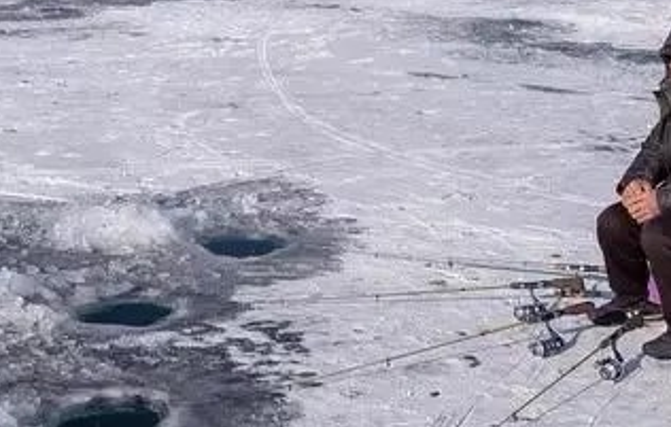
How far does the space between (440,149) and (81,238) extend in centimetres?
272

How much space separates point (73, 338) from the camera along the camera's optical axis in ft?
15.4

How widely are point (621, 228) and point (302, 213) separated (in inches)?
84.8

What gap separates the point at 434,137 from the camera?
795cm

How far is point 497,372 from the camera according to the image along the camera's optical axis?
4398 millimetres

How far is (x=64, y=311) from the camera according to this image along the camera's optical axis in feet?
16.3

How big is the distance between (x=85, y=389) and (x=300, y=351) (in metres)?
0.85

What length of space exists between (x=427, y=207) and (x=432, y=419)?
253cm

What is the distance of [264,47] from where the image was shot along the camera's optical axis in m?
11.4

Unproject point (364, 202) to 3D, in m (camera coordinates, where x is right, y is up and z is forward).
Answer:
(0.16, 0.06, 6.51)

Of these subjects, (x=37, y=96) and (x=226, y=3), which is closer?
(x=37, y=96)

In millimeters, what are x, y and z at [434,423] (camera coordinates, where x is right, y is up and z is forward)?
(338, -719, 4000)

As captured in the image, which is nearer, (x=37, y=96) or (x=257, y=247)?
(x=257, y=247)

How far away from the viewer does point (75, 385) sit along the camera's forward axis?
14.0ft

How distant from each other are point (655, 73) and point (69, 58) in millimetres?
5299

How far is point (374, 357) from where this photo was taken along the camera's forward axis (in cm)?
455

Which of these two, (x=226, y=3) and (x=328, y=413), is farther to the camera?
(x=226, y=3)

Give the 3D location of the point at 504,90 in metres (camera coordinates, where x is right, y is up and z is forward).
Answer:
(1.37, 1.00, 9.46)

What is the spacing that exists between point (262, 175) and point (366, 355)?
105 inches

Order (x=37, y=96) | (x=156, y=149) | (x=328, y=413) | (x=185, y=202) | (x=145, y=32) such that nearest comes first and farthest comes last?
(x=328, y=413) < (x=185, y=202) < (x=156, y=149) < (x=37, y=96) < (x=145, y=32)

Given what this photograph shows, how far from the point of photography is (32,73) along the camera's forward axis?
33.3 feet

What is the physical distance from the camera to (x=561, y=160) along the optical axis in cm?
732

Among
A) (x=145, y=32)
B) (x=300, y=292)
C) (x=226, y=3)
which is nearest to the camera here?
(x=300, y=292)
